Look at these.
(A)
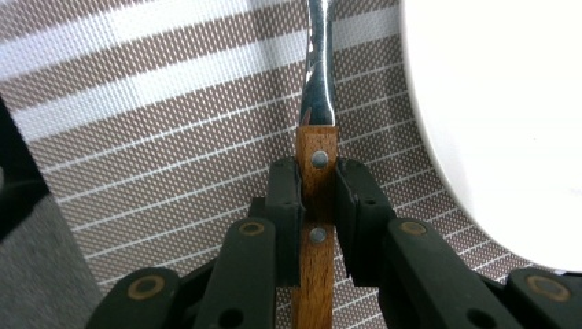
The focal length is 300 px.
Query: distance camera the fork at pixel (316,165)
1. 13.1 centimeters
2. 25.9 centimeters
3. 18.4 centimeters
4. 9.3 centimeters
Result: 4.
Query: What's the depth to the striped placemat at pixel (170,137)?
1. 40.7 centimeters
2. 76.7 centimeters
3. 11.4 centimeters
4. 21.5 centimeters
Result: 3.
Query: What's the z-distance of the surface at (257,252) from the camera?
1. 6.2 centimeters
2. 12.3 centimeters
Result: 1.
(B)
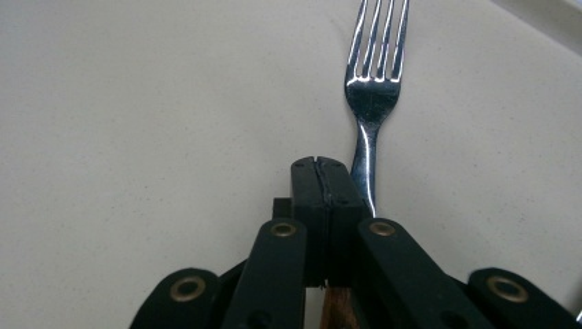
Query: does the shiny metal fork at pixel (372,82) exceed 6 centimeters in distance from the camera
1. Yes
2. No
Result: 1.
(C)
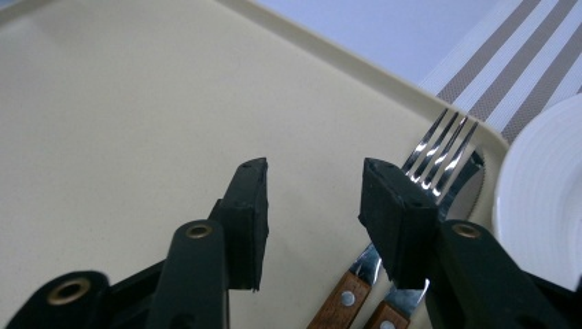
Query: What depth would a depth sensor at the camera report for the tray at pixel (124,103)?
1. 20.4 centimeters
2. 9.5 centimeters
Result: 1.
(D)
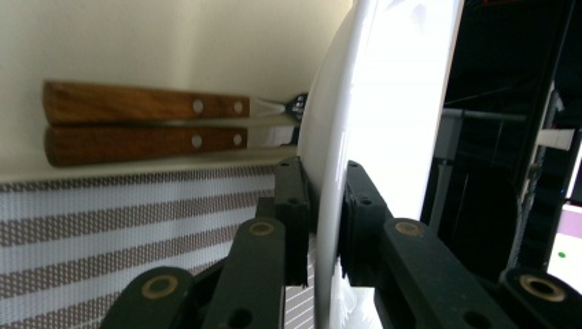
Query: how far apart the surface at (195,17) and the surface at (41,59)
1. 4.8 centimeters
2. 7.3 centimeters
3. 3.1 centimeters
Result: 2.
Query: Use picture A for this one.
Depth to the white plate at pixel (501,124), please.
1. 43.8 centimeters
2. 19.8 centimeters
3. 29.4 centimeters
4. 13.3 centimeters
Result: 4.
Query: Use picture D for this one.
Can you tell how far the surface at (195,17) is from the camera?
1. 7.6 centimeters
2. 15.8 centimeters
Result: 2.
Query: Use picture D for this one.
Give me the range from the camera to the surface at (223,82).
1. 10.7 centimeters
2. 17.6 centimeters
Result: 2.
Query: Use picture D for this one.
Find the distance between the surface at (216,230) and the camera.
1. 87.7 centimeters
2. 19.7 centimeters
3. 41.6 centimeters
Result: 2.
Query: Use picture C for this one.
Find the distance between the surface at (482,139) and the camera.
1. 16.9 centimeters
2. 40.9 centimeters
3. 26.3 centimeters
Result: 1.
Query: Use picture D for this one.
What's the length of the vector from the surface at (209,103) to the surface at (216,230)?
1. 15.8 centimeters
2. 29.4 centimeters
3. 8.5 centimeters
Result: 3.
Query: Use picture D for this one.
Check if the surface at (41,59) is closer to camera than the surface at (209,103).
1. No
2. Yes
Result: 2.
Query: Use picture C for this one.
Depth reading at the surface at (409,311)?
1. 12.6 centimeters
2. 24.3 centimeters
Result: 1.
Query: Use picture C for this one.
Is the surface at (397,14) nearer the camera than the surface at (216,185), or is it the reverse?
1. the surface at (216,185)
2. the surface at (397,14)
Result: 1.
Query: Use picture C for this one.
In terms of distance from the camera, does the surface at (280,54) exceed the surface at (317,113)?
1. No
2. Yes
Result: 2.
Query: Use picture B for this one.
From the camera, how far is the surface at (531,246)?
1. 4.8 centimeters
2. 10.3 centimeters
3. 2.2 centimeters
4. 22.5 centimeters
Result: 2.
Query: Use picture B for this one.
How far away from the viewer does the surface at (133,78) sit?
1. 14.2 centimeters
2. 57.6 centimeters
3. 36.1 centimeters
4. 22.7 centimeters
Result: 1.
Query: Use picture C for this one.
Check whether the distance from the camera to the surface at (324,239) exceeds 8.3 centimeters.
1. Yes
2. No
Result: 1.
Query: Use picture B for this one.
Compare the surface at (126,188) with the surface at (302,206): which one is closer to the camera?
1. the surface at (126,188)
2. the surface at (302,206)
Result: 2.
